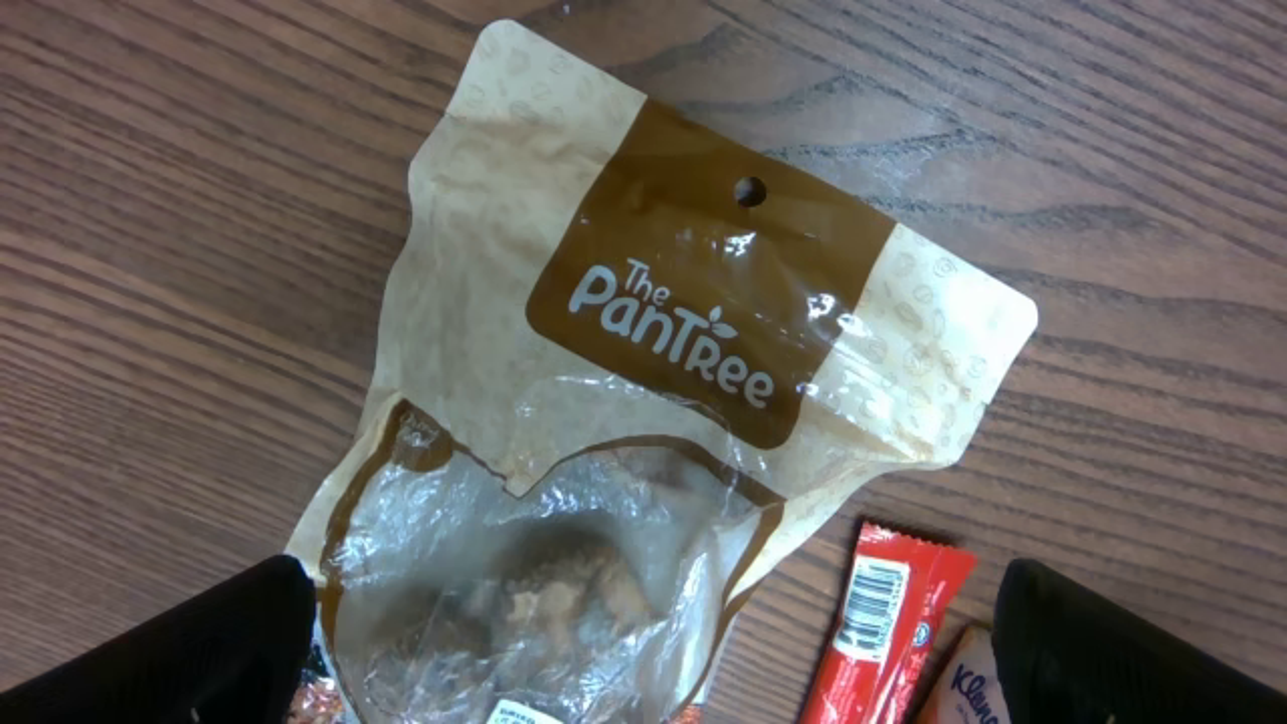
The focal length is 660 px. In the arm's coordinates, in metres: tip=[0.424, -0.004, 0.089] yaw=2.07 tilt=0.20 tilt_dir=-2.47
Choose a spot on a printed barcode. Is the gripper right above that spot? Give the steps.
Printed barcode: at (877, 582)
Where the gripper would land: (651, 432)
Gap right in the image ≈ 0.066 m
Gap up in the image ≈ -0.053 m
Image right, in the arm's axes = (cos(yaw), sin(yaw)) = (cos(2.07), sin(2.07)) = (-0.479, 0.878)
Image up, in the arm's axes = (-sin(yaw), cos(yaw)) = (-0.878, -0.479)
Move = gap right × image right + gap up × image up = 0.066 × (-0.479, 0.878) + (-0.053) × (-0.878, -0.479) = (0.015, 0.083) m
Target = tip + move = (0.424, -0.004) + (0.015, 0.083) = (0.439, 0.079) m
Length of the move = √(0.015² + 0.083²) = 0.084 m
Lined up (within 0.02 m)? 0.084 ≥ 0.02, so no
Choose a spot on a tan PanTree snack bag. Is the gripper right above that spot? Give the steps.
Tan PanTree snack bag: at (686, 344)
Where the gripper would land: (651, 432)
Gap right in the image ≈ 0.008 m
Gap up in the image ≈ 0.022 m
Image right, in the arm's axes = (cos(yaw), sin(yaw)) = (cos(2.07), sin(2.07)) = (-0.479, 0.878)
Image up, in the arm's axes = (-sin(yaw), cos(yaw)) = (-0.878, -0.479)
Move = gap right × image right + gap up × image up = 0.008 × (-0.479, 0.878) + 0.022 × (-0.878, -0.479) = (-0.023, -0.004) m
Target = tip + move = (0.424, -0.004) + (-0.023, -0.004) = (0.401, -0.008) m
Length of the move = √((-0.023)² + (-0.004)²) = 0.023 m
Lined up (within 0.02 m)? 0.023 ≥ 0.02, so no
